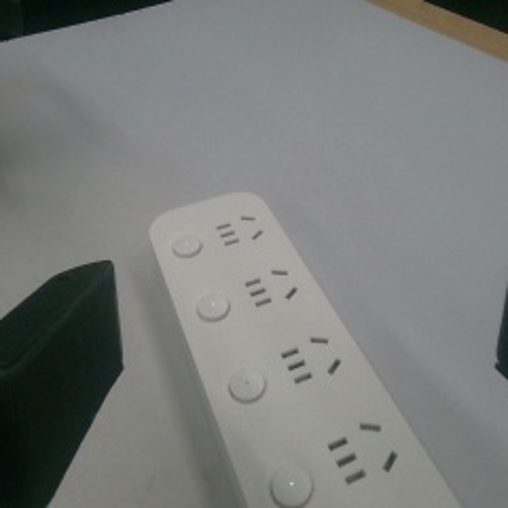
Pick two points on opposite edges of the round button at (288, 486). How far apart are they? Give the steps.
Real span ≈ 1.4 cm
Edges: (271, 486), (312, 486)
Apparent span = 312 - 271 = 41 px
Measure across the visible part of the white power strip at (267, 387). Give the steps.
Real span ≈ 6.9 cm
Edges: (213, 422), (349, 335)
Apparent span = sqrt((349 - 213)^2 + (422 - 335)^2) = 161 px
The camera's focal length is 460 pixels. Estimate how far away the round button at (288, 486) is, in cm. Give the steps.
Depth = focal length * real span / apparent span = 460 * 1.4 / 41 = 15.7 cm
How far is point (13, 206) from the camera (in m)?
0.31
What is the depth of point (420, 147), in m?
0.35
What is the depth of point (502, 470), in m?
0.20
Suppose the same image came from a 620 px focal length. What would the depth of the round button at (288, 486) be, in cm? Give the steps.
Depth = focal length * real span / apparent span = 620 * 1.4 / 41 = 21.2 cm
